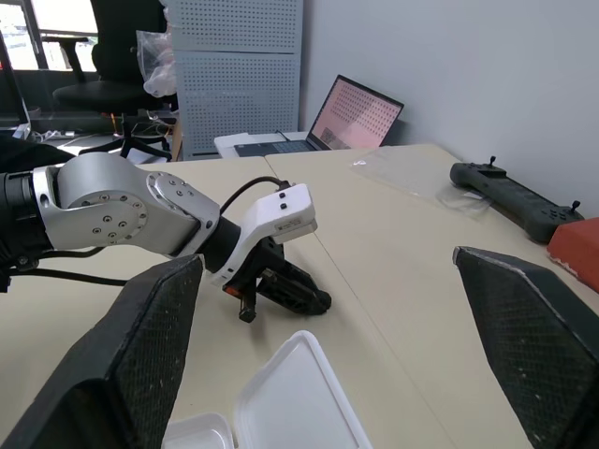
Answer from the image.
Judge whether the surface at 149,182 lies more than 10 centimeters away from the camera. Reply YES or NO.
YES
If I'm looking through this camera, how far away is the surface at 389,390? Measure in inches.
That's 12.3 inches.
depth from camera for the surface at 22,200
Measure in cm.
23.7 centimeters from the camera.
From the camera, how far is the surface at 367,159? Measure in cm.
About 73.5 centimeters from the camera.
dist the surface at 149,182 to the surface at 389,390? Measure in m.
Somewhere around 0.259 meters.
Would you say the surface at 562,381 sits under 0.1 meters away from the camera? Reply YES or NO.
YES
